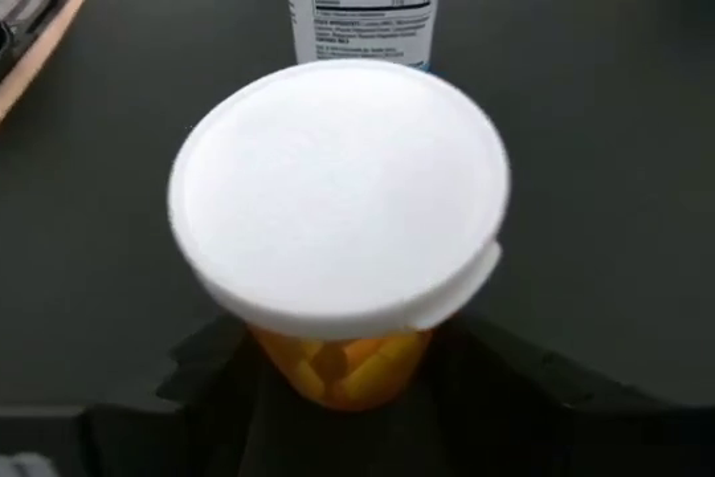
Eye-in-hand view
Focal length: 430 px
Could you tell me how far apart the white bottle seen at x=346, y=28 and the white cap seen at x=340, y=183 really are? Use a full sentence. The distance separating the white bottle seen at x=346, y=28 and the white cap seen at x=340, y=183 is roughly 10.2cm.
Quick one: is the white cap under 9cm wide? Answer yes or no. Yes.
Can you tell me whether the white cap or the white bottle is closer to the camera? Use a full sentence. In the comparison between the white cap and the white bottle, the closer to the camera is the white cap.
